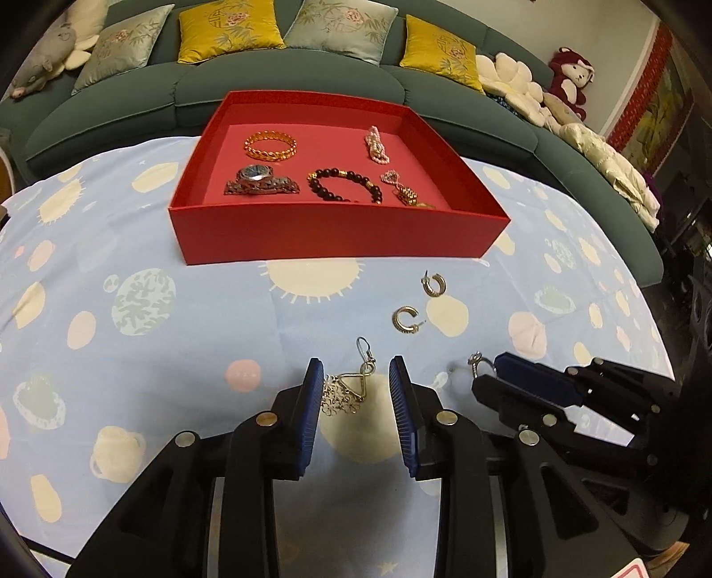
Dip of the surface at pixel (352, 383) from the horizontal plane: 0°
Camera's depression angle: 53°
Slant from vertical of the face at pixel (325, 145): 89°
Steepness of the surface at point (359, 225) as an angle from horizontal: 87°
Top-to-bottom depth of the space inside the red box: 4.7 centimetres
